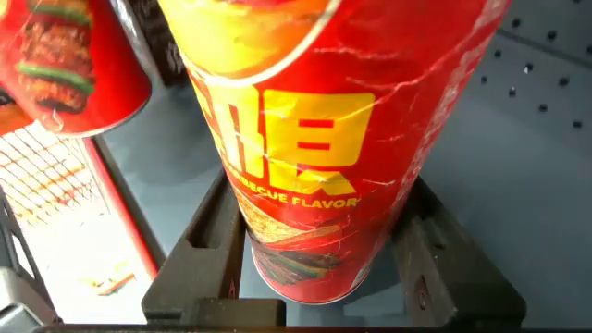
Prompt: Say the depth of point 153,159. Report lengths in cm. Round it. Just the number.
Response: 26

Prompt: Estimate the camera's range to point 473,170. Report lengths in cm. Round it. Just the number.
Response: 24

Prompt: Is point 267,268 in front of point 575,26, as seen from the camera?
Response: Yep.

Prompt: What is the depth value of point 544,95 in cm? Round it. Just the number.
Response: 23

Prompt: In this image, is point 482,199 over 40 cm away from the camera?
Response: Nope.

